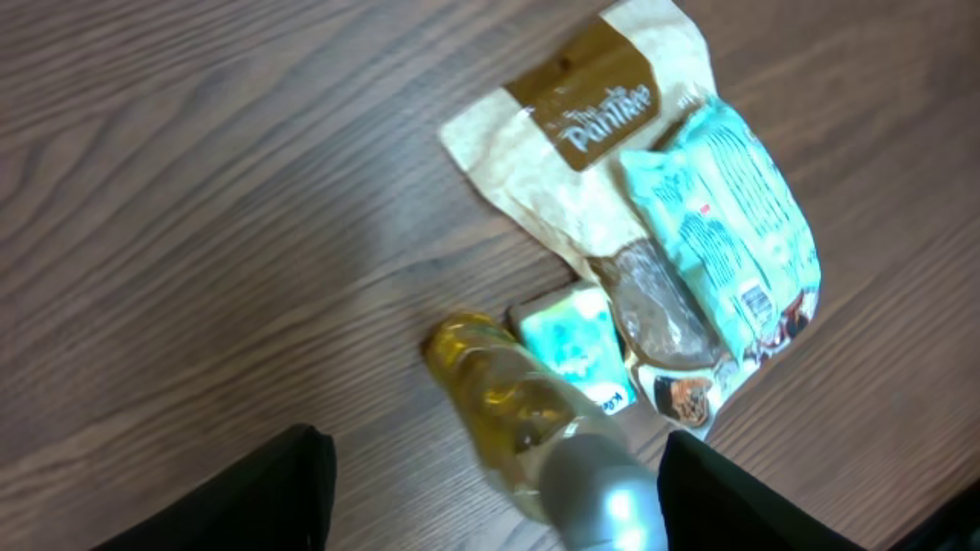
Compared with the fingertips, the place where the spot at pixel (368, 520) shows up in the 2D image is lower.
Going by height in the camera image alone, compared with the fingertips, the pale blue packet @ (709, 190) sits higher.
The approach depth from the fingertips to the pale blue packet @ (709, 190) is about 0.174 metres.
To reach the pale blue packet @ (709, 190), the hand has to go right.
